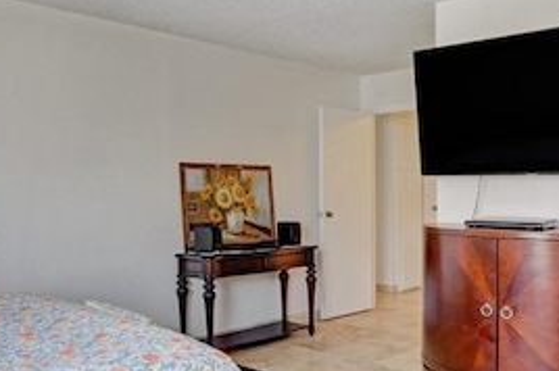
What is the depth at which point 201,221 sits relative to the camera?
462 centimetres

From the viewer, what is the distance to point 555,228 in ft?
10.8

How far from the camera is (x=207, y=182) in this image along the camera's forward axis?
15.5 ft

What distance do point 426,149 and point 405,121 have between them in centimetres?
348

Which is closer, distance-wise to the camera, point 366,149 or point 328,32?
point 328,32

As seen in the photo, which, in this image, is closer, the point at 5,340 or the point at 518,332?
the point at 5,340

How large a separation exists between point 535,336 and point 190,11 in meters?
2.74

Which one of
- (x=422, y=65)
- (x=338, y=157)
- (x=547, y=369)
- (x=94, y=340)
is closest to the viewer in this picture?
(x=94, y=340)

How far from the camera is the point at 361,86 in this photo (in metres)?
6.28

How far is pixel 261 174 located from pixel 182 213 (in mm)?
907

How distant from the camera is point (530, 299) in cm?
299

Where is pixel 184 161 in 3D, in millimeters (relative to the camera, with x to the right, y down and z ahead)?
(-730, -182, 4563)

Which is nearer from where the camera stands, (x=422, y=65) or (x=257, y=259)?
(x=422, y=65)

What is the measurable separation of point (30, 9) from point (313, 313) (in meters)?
3.23

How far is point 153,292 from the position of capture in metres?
4.34

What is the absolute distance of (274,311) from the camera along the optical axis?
5.22 m

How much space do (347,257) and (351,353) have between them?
1375 mm

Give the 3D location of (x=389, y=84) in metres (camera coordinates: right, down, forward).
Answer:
(1.06, -0.99, 6.05)

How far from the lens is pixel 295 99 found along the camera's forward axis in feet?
18.1

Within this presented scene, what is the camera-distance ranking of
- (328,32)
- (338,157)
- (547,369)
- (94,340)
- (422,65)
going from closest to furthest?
(94,340), (547,369), (422,65), (328,32), (338,157)

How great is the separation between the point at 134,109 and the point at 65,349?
252 cm

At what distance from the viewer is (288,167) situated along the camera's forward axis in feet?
17.8

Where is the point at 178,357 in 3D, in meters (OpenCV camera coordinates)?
(-0.33, 0.56, 1.95)
